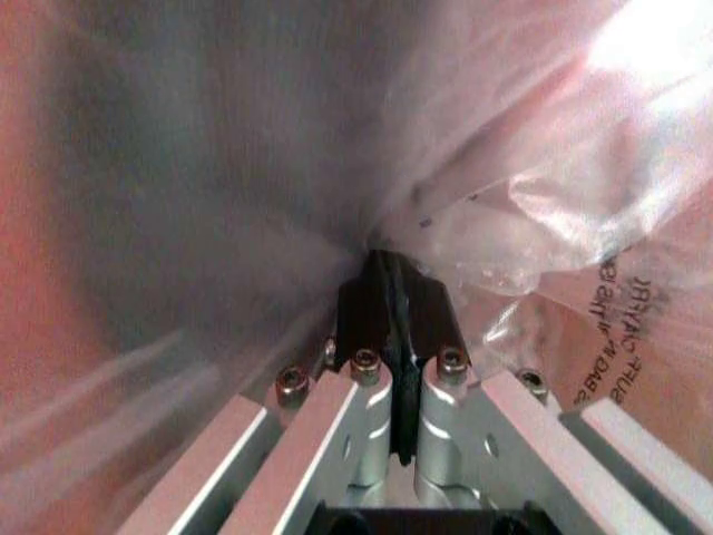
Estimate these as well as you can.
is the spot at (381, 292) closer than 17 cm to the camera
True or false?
true
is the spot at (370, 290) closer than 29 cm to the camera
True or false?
true
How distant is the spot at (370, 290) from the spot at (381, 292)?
distance from the spot at (381, 292) to the spot at (370, 290) is roughly 4 mm
